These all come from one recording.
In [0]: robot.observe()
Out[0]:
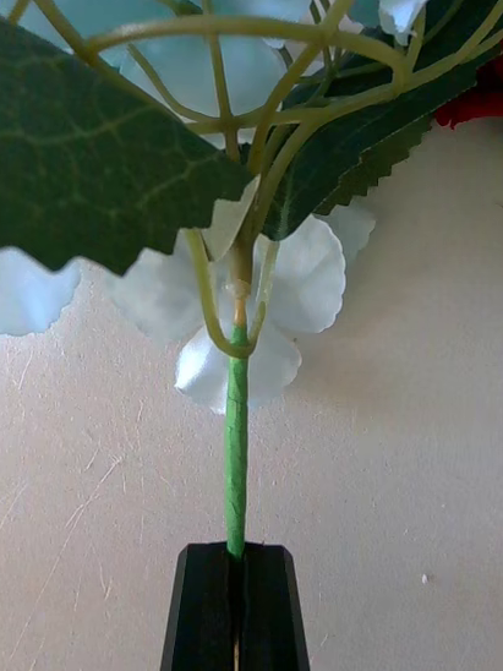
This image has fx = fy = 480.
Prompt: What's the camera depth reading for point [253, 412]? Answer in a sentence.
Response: Seen from the camera, point [253, 412] lies at a depth of 133 millimetres.

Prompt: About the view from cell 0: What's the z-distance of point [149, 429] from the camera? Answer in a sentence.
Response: As far as I can tell, point [149, 429] is 130 millimetres from the camera.

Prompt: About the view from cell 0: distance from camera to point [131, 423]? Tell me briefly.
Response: The z-distance from the camera to point [131, 423] is 130 millimetres.

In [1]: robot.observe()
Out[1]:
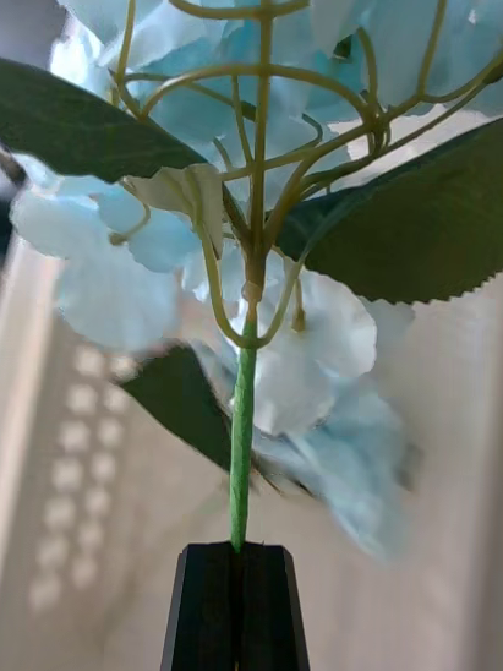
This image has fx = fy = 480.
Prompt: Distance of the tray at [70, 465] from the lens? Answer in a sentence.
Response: In this image, the depth of the tray at [70, 465] is roughly 319 millimetres.

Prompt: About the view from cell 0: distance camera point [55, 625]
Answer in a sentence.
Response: As far as I can tell, point [55, 625] is 124 millimetres from the camera.

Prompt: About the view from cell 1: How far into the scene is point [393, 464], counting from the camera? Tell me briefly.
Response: Looking through the camera, point [393, 464] is about 263 millimetres away.

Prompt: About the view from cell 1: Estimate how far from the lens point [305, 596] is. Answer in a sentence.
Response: The distance from the camera to point [305, 596] comes out to 329 millimetres.

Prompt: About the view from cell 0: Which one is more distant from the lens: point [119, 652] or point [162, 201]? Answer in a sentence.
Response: Comparing point [119, 652] with point [162, 201], the object at greater depth is point [119, 652].

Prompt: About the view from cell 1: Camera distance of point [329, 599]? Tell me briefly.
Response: Looking through the camera, point [329, 599] is about 325 millimetres away.

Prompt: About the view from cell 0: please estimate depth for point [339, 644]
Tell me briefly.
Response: Along the camera's viewing axis, point [339, 644] is 129 millimetres out.

